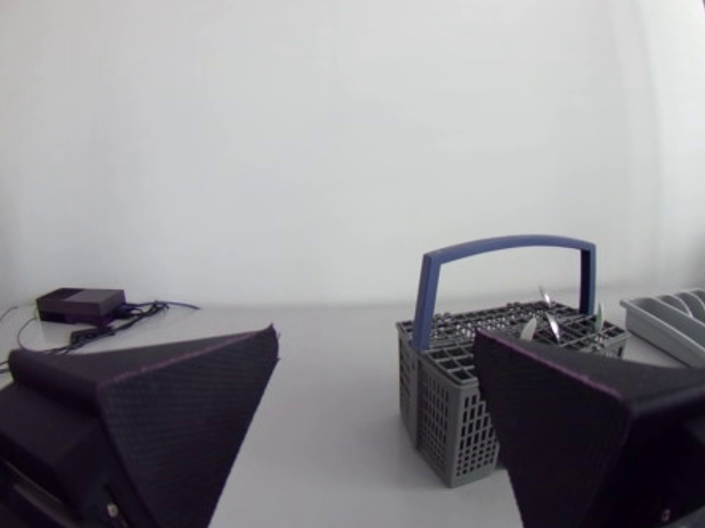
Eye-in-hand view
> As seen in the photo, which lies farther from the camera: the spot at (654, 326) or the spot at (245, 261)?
The spot at (245, 261)
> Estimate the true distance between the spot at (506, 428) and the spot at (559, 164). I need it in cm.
Approximately 89.8 centimeters
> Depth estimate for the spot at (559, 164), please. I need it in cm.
Approximately 77.8 centimeters
